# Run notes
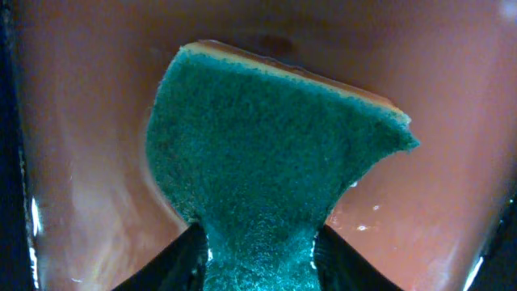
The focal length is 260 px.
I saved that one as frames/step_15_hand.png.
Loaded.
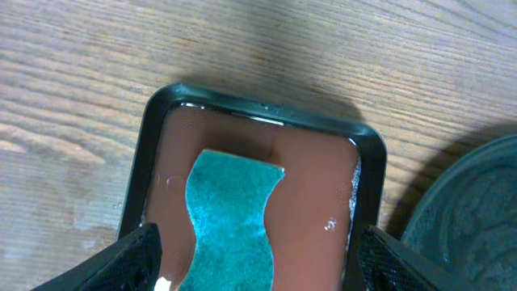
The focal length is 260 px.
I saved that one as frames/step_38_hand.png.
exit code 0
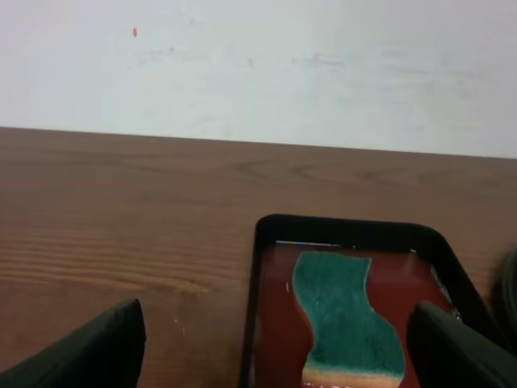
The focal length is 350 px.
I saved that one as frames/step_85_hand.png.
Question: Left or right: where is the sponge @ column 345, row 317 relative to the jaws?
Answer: Right

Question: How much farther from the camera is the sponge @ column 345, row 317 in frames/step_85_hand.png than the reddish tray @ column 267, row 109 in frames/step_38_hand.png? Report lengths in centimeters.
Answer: 5.7 centimetres

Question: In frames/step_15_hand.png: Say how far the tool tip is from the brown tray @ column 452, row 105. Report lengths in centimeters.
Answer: 8.4 centimetres

